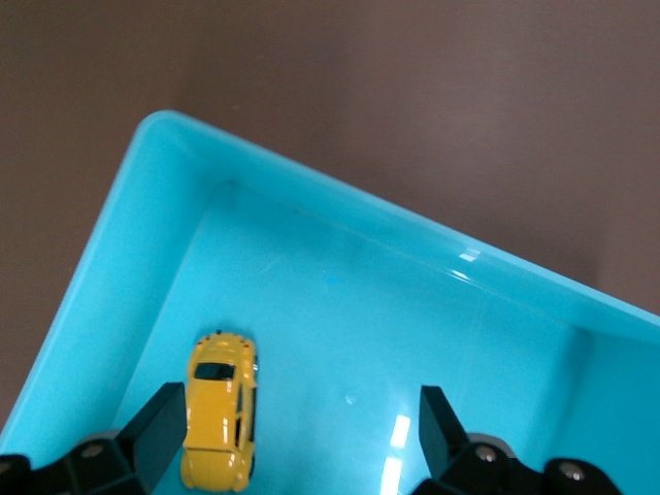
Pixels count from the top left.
Of the two, the yellow car near (220, 408) and point (434, 462), the farther is the yellow car near (220, 408).
distance from point (555, 139) to the yellow car near (220, 408) is roughly 11.9 inches
The distance between the camera and point (572, 63) comes out to 11.5 inches.
The range from the camera to point (492, 226) is 11.4 inches.
The Euclidean distance from point (40, 104) to point (331, 231) measures 9.5 inches.
Point (492, 226) and point (572, 63) sit about 5.4 inches from each other.
The camera is separated from point (40, 104) by 11.8 inches.
